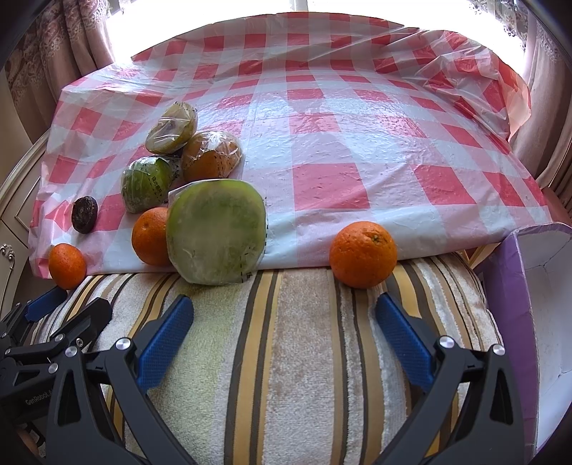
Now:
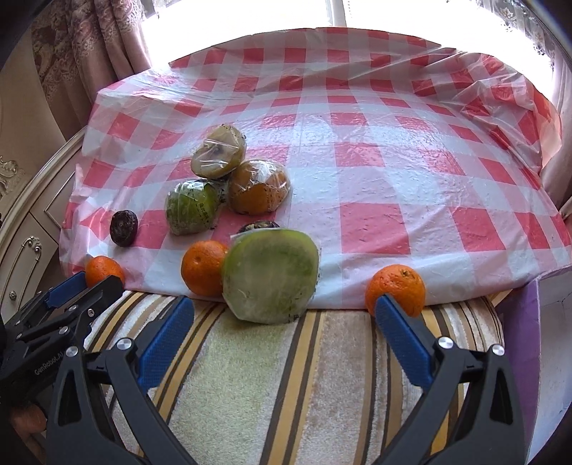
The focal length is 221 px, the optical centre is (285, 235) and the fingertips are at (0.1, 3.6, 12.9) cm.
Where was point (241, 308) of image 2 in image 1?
[189, 270]
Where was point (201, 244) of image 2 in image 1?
[149, 211]
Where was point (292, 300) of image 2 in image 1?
[242, 256]
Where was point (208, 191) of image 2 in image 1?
[162, 166]
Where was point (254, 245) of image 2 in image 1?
[194, 199]
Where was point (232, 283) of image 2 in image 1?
[176, 243]
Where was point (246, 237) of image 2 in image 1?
[185, 191]
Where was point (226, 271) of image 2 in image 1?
[169, 231]
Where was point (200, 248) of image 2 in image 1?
[148, 214]
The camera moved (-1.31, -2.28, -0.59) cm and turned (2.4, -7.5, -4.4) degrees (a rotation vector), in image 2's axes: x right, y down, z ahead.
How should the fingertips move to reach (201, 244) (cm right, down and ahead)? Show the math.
Match in image 1: (149, 211)
Lens distortion: too large to triangulate
Estimated depth ≈ 14.5 cm
Right of the camera ≈ -5.8 cm
Down from the camera ≈ 0.6 cm
Offset = (right, down, depth) - fingertips = (-5.8, 0.6, 14.5) - (0.1, 3.6, 12.9) = (-5.9, -3.0, 1.6) cm
Between the fingers? no
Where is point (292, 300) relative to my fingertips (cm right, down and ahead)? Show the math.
Match in image 1: (242, 256)
Lens distortion: small
Without the rotation = (242, 256) rotated by (-2.4, 7.5, 4.4) degrees = (269, 263)
Shift in y = 263 - 300 = -37 px
Pixels from centre = 263 - 235 = 28 px
Depth = (focal length × move down - pixels from centre × move ahead) / shift = (221 × (-2.28) - 28 × (-0.59)) / (-37) = (-503.88 - (-16.52)) / (-37) = -487.36 / (-37) = 13.2 cm
Right of the camera = (x - centre x) × depth / focal length = (292 - 285) × 13.2 / 221 = 0.4 cm
Down from the camera = (y - centre y) × depth / focal length = (300 - 235) × 13.2 / 221 = 3.9 cm
Offset = (right, down, depth) - fingertips = (0.4, 3.9, 13.2) - (0.1, 3.6, 12.9) = (0.3, 0.3, 0.3) cm
Between the fingers? yes
